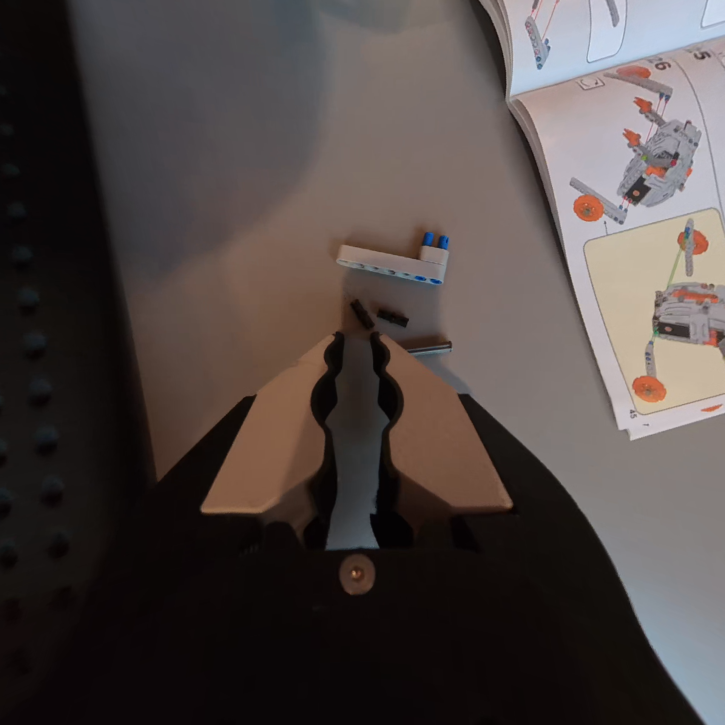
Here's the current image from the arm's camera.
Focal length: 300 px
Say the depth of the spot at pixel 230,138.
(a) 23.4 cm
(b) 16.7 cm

(b)

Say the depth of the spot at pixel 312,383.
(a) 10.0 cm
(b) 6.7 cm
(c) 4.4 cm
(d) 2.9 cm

(a)

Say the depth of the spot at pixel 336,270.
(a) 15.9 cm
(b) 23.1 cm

(a)

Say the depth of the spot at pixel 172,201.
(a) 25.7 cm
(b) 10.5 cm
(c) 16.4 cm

(c)

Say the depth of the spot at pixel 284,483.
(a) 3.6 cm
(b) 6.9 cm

(b)

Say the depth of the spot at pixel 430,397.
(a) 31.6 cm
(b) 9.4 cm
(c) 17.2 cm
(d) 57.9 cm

(b)

